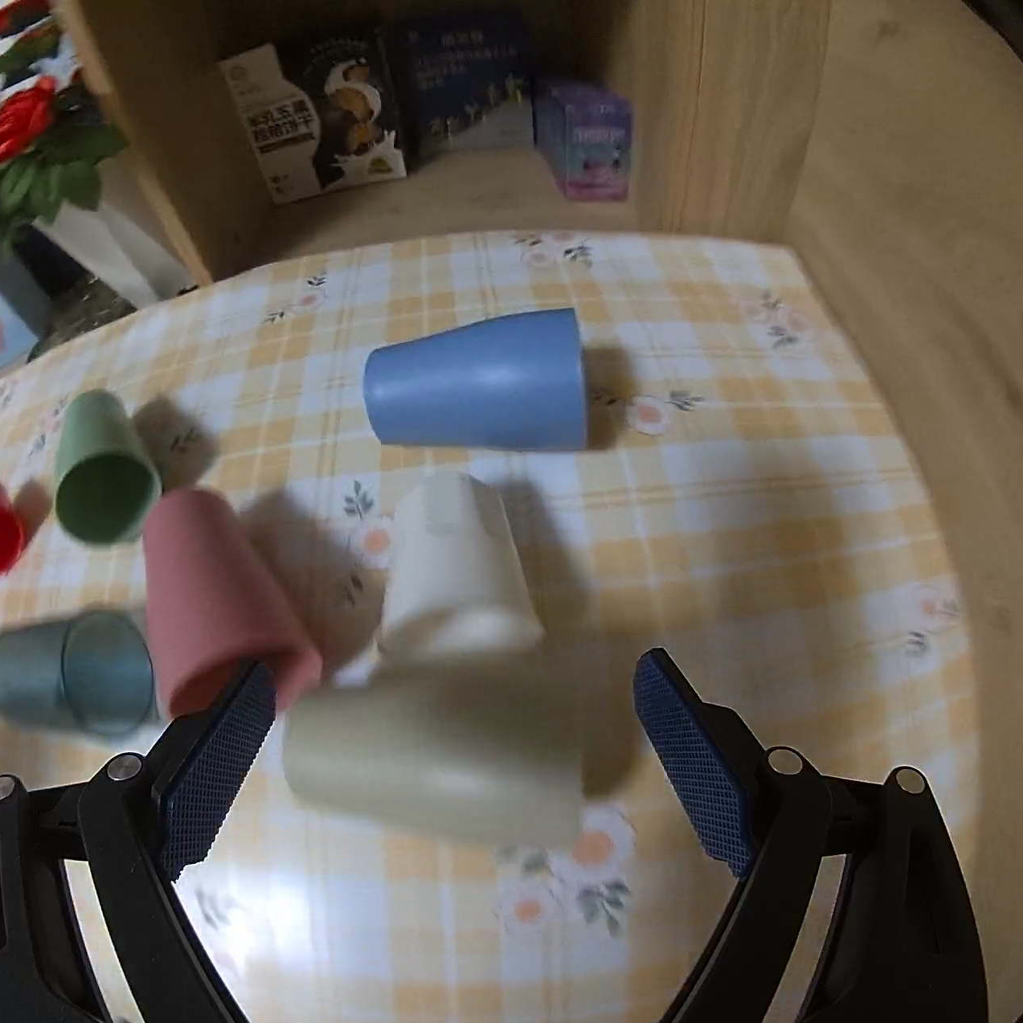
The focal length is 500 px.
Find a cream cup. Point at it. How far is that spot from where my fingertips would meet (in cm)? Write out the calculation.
Where the fingertips would meet: at (453, 670), depth: about 12.9 cm
Cream cup: at (459, 563), depth: about 18.0 cm
Forward = object depth - fingertip depth = 18.0 - 12.9 = 5.1 cm
Right of the fingertips: about 0.3 cm
Down from the fingertips: about -2.6 cm
Straight-line distance = sqrt(forward^2 + right^2 + down^2) = sqrt(5.1^2 + 0.3^2 + (-2.6)^2) = 5.7 cm
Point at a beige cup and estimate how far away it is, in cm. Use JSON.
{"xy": [435, 760], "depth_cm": 14.5}
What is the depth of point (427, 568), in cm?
18.2
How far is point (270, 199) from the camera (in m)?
0.483
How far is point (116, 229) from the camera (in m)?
0.317
